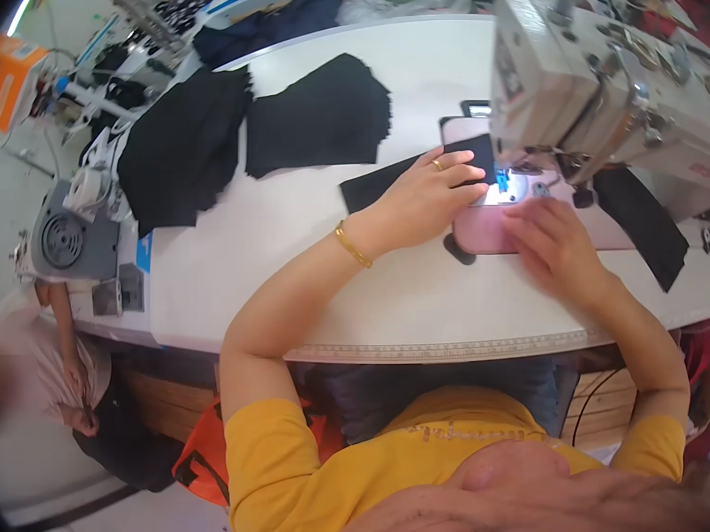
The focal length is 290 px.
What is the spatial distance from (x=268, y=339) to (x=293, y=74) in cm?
40.4

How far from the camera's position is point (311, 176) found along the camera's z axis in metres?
0.363

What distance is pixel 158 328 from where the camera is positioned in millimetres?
414

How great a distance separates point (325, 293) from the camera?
280mm

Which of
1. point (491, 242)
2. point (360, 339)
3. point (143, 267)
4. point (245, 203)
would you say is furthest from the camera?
point (143, 267)

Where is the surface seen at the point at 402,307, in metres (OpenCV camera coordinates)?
(0.053, 0.046, 0.317)

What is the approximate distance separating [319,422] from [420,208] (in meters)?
0.446

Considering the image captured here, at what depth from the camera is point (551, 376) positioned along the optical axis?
41.1 centimetres

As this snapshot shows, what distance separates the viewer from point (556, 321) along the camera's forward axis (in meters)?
0.262

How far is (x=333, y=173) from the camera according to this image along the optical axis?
357mm

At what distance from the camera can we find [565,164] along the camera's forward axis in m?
0.154

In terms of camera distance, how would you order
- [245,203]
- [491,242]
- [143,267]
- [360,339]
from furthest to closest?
[143,267]
[245,203]
[360,339]
[491,242]

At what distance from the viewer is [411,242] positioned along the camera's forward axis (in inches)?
10.58

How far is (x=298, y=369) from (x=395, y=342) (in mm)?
439

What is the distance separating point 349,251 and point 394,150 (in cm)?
15.5

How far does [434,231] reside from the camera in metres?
0.263

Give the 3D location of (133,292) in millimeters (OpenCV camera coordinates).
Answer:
(-446, 50, 453)

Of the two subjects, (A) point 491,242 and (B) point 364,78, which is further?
(B) point 364,78

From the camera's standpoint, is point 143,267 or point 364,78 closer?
point 364,78

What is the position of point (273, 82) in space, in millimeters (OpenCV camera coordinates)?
(-141, -307, 400)

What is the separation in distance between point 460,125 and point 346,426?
0.536 m

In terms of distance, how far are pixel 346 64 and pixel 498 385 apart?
563mm

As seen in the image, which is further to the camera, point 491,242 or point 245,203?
point 245,203
